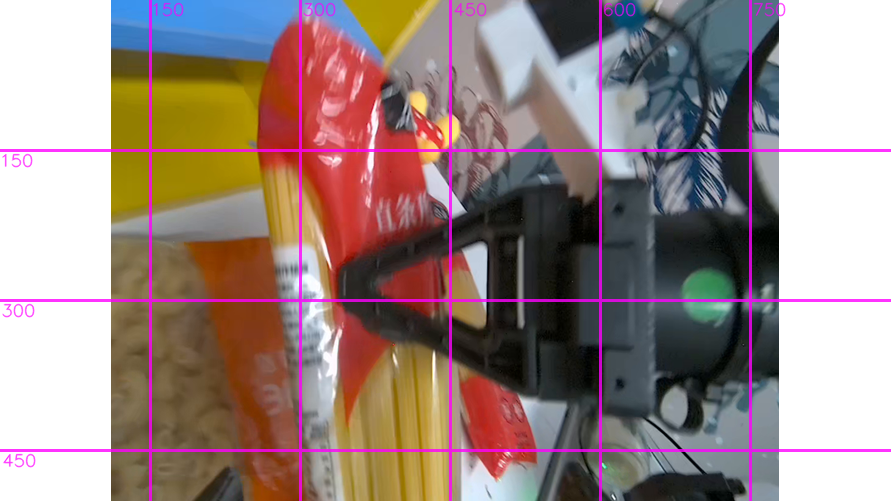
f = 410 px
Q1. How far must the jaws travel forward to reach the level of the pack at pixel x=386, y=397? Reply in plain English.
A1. I'd say 6.2 cm.

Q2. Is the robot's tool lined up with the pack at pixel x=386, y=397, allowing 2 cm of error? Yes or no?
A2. No.

